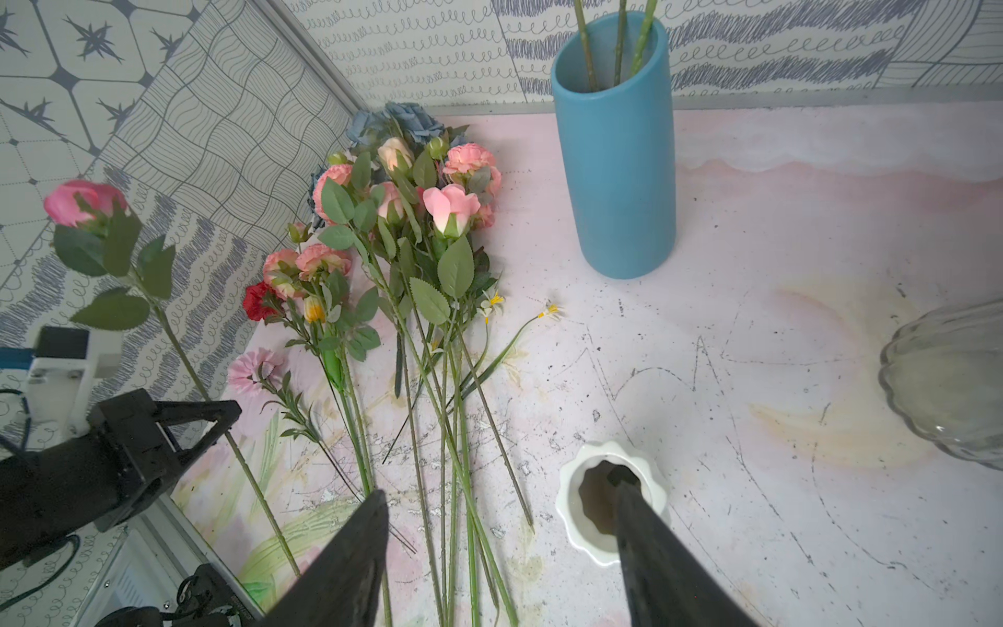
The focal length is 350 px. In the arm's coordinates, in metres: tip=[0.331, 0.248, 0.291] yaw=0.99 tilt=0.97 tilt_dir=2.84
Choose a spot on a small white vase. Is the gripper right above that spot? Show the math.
Small white vase: at (586, 538)
Going straight down, the gripper lands at: (570, 500)
Error right in the image ~ 0.007 m
Error up in the image ~ -0.016 m
Image right, in the arm's axes = (cos(yaw), sin(yaw)) = (cos(0.99), sin(0.99)) = (0.549, 0.836)
Image up, in the arm's axes = (-sin(yaw), cos(yaw)) = (-0.836, 0.549)
Move = error right * image right + error up * image up = 0.007 * (0.549, 0.836) + (-0.016) * (-0.836, 0.549) = (0.017, -0.003) m
Goal = tip + move = (0.331, 0.248) + (0.017, -0.003) = (0.348, 0.245) m
Distance to move = sqrt(0.017**2 + (-0.003)**2) = 0.017 m
Lined up (within 0.02 m)? 0.017 < 0.02, so yes
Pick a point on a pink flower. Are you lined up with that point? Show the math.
Pink flower: at (451, 205)
Going straight down, the gripper lands at: (570, 500)
Error right in the image ~ -0.124 m
Error up in the image ~ 0.271 m
Image right, in the arm's axes = (cos(yaw), sin(yaw)) = (cos(0.99), sin(0.99)) = (0.549, 0.836)
Image up, in the arm's axes = (-sin(yaw), cos(yaw)) = (-0.836, 0.549)
Move = error right * image right + error up * image up = -0.124 * (0.549, 0.836) + 0.271 * (-0.836, 0.549) = (-0.295, 0.045) m
Goal = tip + move = (0.331, 0.248) + (-0.295, 0.045) = (0.036, 0.293) m
Distance to move = sqrt((-0.295)**2 + 0.045**2) = 0.298 m
Lined up (within 0.02 m)? 0.298 >= 0.02, so no
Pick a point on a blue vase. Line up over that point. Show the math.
Blue vase: at (614, 125)
Going straight down, the gripper lands at: (570, 500)
Error right in the image ~ 0.051 m
Error up in the image ~ 0.198 m
Image right, in the arm's axes = (cos(yaw), sin(yaw)) = (cos(0.99), sin(0.99)) = (0.549, 0.836)
Image up, in the arm's axes = (-sin(yaw), cos(yaw)) = (-0.836, 0.549)
Move = error right * image right + error up * image up = 0.051 * (0.549, 0.836) + 0.198 * (-0.836, 0.549) = (-0.138, 0.151) m
Goal = tip + move = (0.331, 0.248) + (-0.138, 0.151) = (0.193, 0.399) m
Distance to move = sqrt((-0.138)**2 + 0.151**2) = 0.205 m
Lined up to begin with (within 0.02 m)? 0.205 >= 0.02, so no
